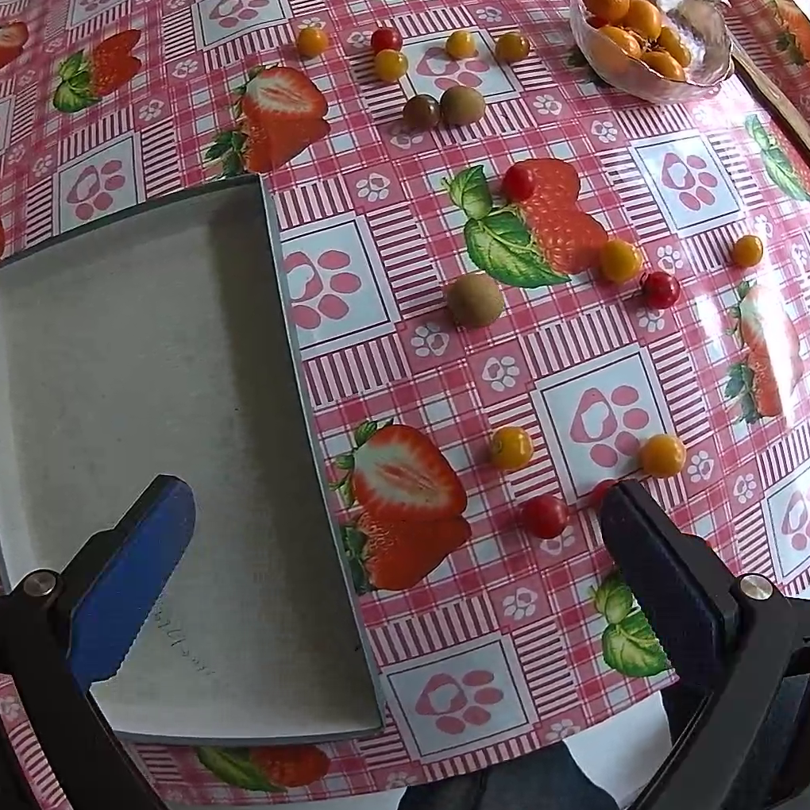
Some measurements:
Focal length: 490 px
Query: Verify: width of the pale round fruit at (476, 300) > 11 mm?
[a] No [b] Yes
Result: b
Query: Please estimate how far the white rectangular tray at (136, 346) lies from the yellow cherry tomato at (511, 443).
[a] 97 mm [b] 211 mm [c] 457 mm [d] 45 mm
Result: b
